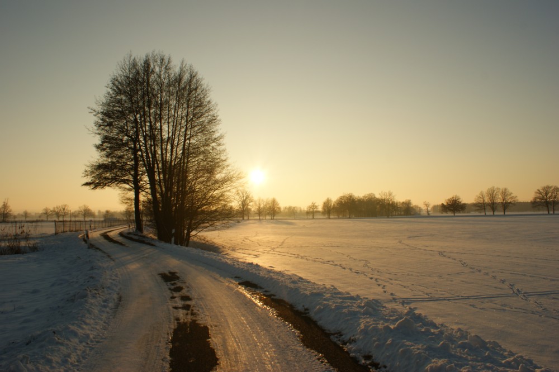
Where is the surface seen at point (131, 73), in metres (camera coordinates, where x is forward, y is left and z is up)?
(21.28, 10.79, 8.19)

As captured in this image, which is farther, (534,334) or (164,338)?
(534,334)

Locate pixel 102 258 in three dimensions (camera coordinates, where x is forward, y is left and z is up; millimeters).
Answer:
(13641, 8268, -3372)

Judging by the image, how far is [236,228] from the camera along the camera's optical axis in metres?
63.6

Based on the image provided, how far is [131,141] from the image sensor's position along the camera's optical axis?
22719 mm

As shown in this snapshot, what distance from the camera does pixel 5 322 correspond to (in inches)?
231

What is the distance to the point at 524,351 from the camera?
526 cm

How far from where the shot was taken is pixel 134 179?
24.8 meters

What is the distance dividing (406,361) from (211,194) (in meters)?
19.3

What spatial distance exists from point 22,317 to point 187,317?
354cm

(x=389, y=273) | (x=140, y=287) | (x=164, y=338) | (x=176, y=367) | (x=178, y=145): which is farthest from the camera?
(x=178, y=145)

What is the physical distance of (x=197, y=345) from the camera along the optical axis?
4.64 m

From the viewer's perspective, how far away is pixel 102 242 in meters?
21.6

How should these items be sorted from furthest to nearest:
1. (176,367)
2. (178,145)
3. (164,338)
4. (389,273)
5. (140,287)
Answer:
(178,145) > (389,273) > (140,287) > (164,338) > (176,367)

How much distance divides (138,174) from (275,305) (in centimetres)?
2155

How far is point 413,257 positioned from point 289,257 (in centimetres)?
732

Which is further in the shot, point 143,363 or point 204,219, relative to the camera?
point 204,219

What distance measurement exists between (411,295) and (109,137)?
22.6 metres

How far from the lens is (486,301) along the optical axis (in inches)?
330

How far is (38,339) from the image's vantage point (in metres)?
4.68

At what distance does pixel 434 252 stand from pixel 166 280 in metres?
16.6

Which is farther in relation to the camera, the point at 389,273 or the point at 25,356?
the point at 389,273

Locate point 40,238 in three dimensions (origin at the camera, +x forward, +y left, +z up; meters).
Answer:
(26.80, 21.87, -4.83)
